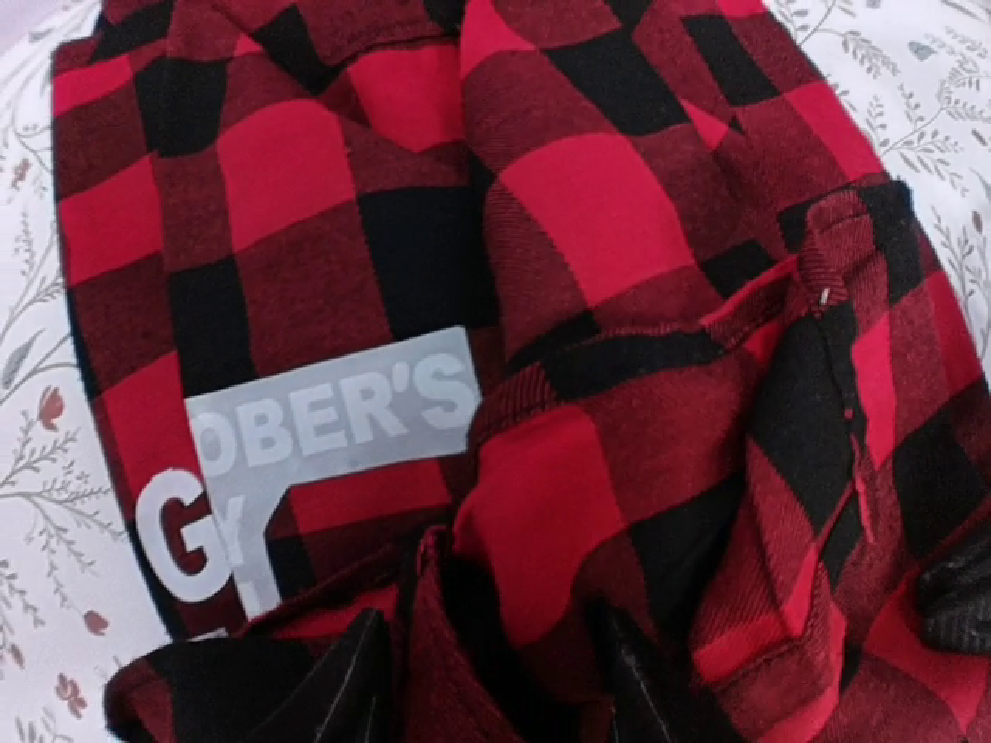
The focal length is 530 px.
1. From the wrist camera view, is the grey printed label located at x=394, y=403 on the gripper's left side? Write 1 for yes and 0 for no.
1
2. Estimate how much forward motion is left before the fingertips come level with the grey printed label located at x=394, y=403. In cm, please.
4.0 cm or so.
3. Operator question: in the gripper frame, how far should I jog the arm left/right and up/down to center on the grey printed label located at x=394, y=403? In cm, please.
Go 2.2 cm to the left and 2.9 cm up.
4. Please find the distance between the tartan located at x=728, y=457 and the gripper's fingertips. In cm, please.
Looks like 5.6 cm.
